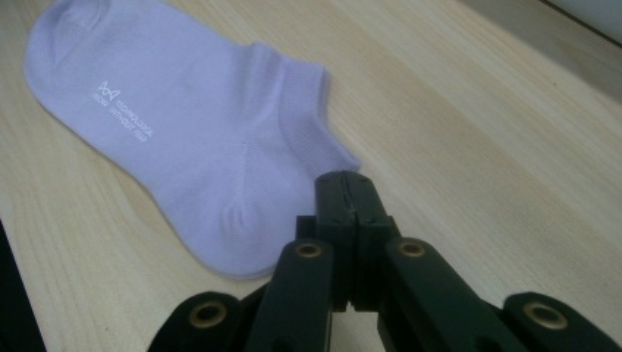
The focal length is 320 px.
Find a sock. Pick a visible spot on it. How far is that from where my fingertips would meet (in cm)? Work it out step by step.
Where the fingertips would meet: pixel (335, 194), depth ≈ 11.2 cm
Sock: pixel (197, 107), depth ≈ 15.2 cm
Forward = object depth − fingertip depth = 15.2 − 11.2 = 4.0 cm
Right of the fingertips ≈ -6.3 cm
Down from the fingertips ≈ -3.9 cm
Distance = √(forward² + right² + down²) = √(4.0² + (-6.3)² + (-3.9)²) = 8.4 cm
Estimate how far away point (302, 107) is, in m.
0.14
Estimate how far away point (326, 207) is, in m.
0.08
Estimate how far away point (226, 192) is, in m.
0.13
